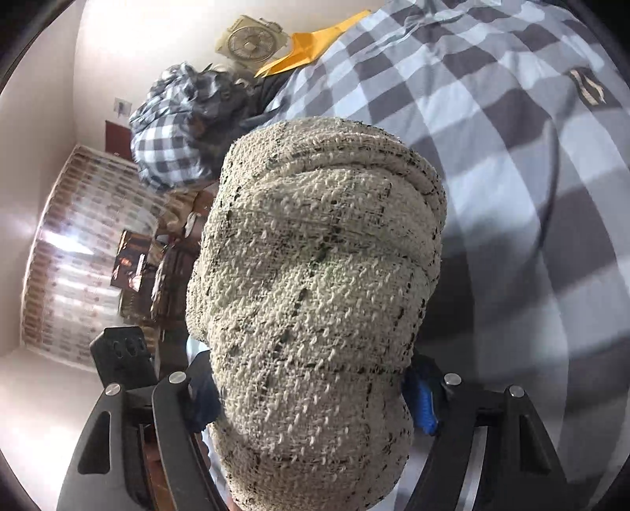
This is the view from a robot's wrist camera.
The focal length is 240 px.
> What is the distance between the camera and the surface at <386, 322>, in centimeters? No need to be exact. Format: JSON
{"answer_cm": 8}
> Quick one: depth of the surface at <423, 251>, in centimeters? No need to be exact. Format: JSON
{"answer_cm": 9}
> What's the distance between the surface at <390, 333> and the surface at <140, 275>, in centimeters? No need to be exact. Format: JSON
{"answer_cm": 262}
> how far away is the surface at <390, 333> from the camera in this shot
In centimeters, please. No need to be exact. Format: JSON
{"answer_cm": 8}
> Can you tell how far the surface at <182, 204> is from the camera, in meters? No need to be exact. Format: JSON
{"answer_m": 3.27}
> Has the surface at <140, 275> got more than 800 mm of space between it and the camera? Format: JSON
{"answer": true}
